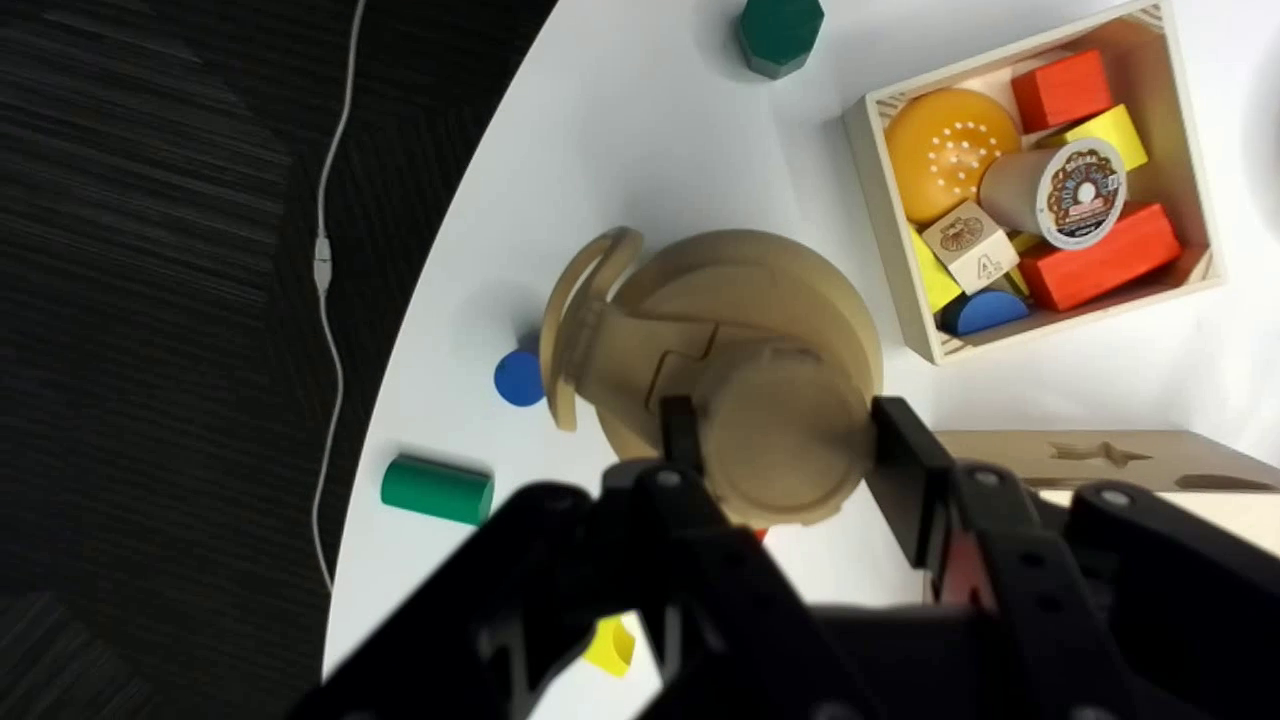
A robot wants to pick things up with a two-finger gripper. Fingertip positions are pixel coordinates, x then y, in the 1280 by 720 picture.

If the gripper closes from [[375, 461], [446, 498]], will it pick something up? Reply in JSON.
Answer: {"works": false, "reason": "finger_hits_object"}

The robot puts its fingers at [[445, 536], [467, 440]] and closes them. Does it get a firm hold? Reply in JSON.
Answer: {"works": true}

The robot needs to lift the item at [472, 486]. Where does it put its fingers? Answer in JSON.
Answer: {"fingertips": [[435, 522], [448, 448]]}

